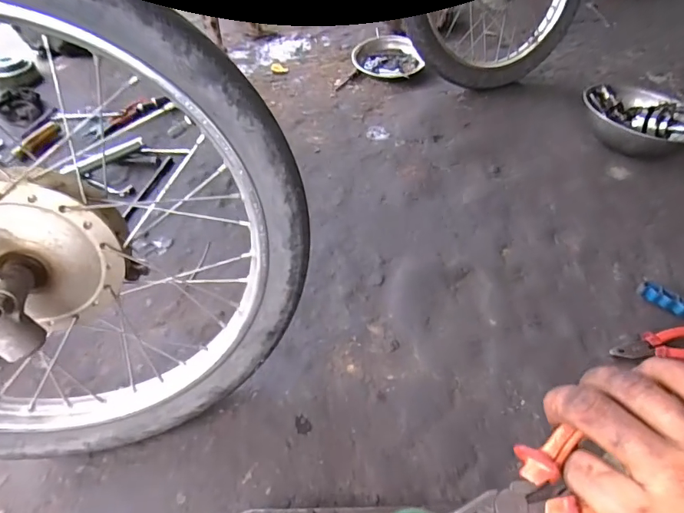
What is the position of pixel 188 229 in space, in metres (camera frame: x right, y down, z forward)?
(-0.286, -0.051, 0.846)

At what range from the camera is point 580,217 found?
827mm

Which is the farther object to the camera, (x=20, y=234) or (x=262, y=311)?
(x=262, y=311)

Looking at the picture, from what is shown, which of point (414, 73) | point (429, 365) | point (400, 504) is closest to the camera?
point (400, 504)

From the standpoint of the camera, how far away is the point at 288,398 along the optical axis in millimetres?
617

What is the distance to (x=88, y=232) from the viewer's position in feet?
1.457

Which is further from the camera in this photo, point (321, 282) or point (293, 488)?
point (321, 282)

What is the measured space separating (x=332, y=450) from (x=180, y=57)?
18.81 inches

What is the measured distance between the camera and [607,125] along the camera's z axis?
0.921 meters

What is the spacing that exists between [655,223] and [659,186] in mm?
117

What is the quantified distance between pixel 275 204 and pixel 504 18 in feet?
3.178

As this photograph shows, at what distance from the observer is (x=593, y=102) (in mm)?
961

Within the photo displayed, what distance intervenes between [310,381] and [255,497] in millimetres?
160

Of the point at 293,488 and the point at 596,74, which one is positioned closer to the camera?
the point at 293,488

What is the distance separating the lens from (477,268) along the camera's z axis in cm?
76.0

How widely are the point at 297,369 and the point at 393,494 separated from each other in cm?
21.5

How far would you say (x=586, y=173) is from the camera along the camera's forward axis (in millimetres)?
913

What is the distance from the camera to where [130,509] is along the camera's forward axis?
0.540m

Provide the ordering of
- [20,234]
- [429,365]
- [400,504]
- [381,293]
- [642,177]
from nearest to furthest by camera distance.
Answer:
[20,234]
[400,504]
[429,365]
[381,293]
[642,177]

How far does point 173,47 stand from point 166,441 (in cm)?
47.1

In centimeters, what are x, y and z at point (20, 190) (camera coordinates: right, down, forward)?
(-28.5, -5.9, 41.2)

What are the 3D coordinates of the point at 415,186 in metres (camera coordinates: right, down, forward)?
(0.158, -0.149, 0.914)

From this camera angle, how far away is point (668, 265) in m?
0.750
